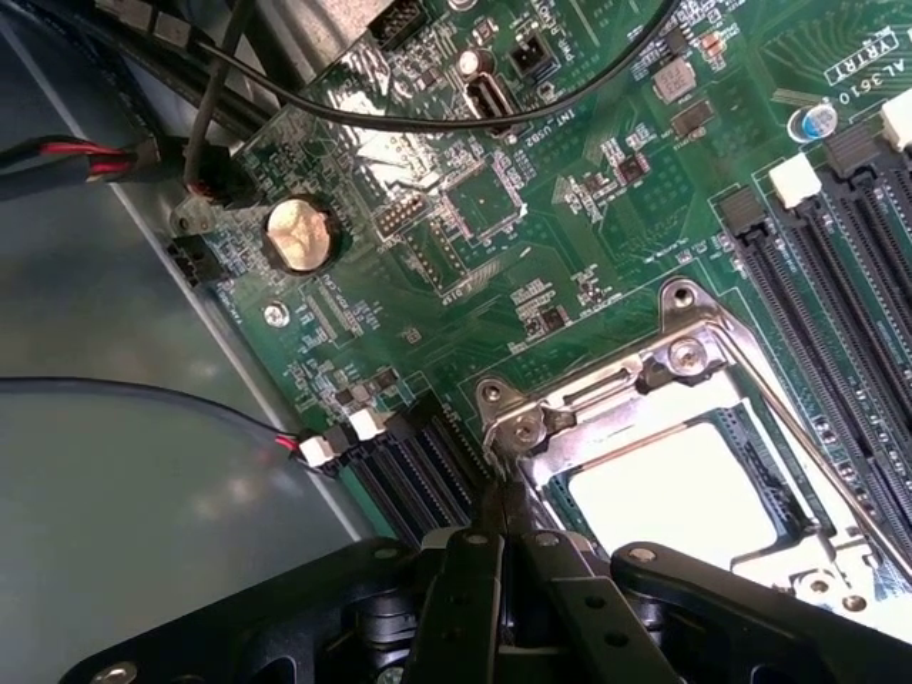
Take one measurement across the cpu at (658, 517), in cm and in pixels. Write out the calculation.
Physical size: about 4.2 cm
Edge pixels: (606, 547), (743, 469)
Size in pixels = sqrt((743 - 606)^2 + (547 - 469)^2) = 158 px
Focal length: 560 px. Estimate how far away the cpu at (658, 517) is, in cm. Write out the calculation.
Depth = focal length * physical size / size in pixels = 560 * 4.2 / 158 = 14.9 cm
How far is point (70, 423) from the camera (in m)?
0.127
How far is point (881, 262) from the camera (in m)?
0.119
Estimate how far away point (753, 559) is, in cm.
14.5
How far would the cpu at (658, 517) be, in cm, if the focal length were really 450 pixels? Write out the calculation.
Depth = focal length * physical size / size in pixels = 450 * 4.2 / 158 = 12.0 cm
